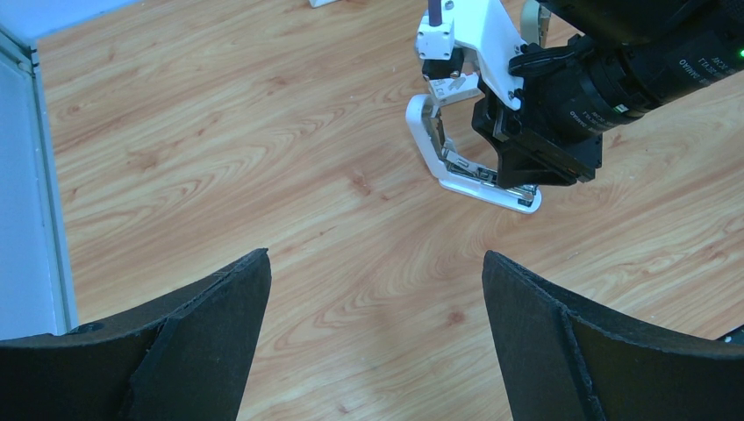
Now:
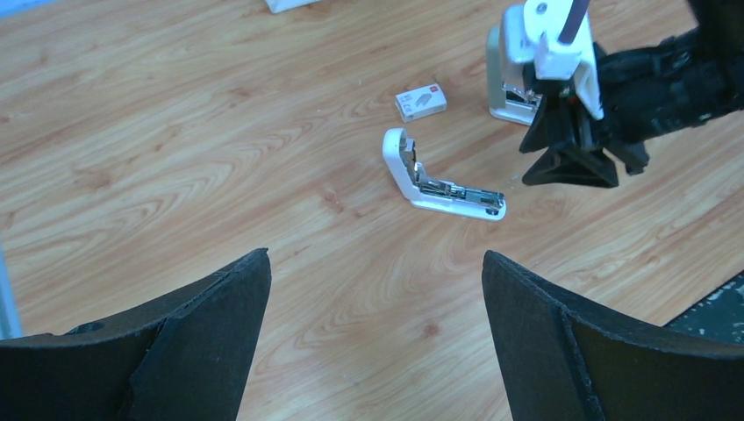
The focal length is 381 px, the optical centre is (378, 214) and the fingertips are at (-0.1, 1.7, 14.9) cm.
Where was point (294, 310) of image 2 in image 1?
[316, 289]
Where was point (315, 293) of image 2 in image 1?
[338, 273]
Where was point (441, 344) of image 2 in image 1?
[467, 333]
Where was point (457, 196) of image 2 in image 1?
[487, 180]
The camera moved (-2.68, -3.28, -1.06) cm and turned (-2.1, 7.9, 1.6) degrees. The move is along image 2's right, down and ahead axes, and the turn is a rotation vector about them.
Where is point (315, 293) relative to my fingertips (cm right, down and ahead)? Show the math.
Same point in image 1: (338, 273)
Lens distortion: small
Without the rotation = (338, 273) rotated by (2.1, -7.9, -1.6) degrees = (286, 262)
Parallax in y = 262 - 293 = -31 px
Pixels from centre = 262 - 214 = 48 px
Depth = (focal length · move down - pixels from centre · move ahead) / parallax = (381 · (-3.28) - 48 · (-1.06)) / (-31) = (-1249.68 - (-50.88)) / (-31) = -1198.8 / (-31) = 38.7 cm
Right of the camera = (x - centre x) · depth / focal length = (315 - 378) · 38.7 / 381 = -6.4 cm
Down from the camera = (y - centre y) · depth / focal length = (293 - 214) · 38.7 / 381 = 8.0 cm
Offset = (right, down, depth) - fingertips = (-6.4, 8.0, 38.7) - (-0.1, 1.7, 14.9) = (-6.3, 6.3, 23.8) cm
Is that point where the fingertips would close? no
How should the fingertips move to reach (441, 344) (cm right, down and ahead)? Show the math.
Same point in image 1: (467, 333)
Lens distortion: small
Without the rotation = (467, 333) rotated by (2.1, -7.9, -1.6) degrees = (415, 314)
Parallax in y = 314 - 344 = -30 px
Pixels from centre = 314 - 214 = 100 px
Depth = (focal length · move down - pixels from centre · move ahead) / parallax = (381 · (-3.28) - 100 · (-1.06)) / (-30) = (-1249.68 - (-106)) / (-30) = -1143.68 / (-30) = 38.1 cm
Right of the camera = (x - centre x) · depth / focal length = (441 - 378) · 38.1 / 381 = 6.3 cm
Down from the camera = (y - centre y) · depth / focal length = (344 - 214) · 38.1 / 381 = 13.0 cm
Offset = (right, down, depth) - fingertips = (6.3, 13.0, 38.1) - (-0.1, 1.7, 14.9) = (6.4, 11.3, 23.2) cm
Is that point where the fingertips would close? no
